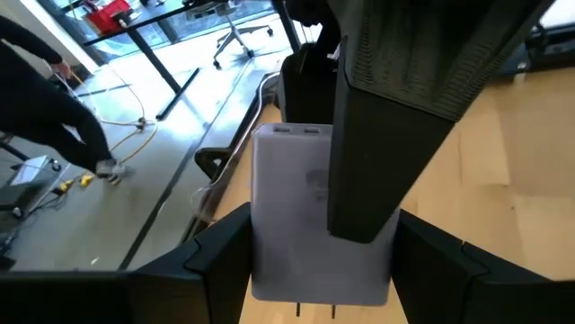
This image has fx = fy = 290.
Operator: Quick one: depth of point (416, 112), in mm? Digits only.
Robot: 63
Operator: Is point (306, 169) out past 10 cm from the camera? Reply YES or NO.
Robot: NO.
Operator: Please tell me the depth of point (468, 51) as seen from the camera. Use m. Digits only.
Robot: 0.053
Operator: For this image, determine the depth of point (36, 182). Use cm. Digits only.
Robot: 252.0
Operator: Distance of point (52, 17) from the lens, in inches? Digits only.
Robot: 152.3
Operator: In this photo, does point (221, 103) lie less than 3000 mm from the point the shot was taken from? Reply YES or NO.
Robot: YES.
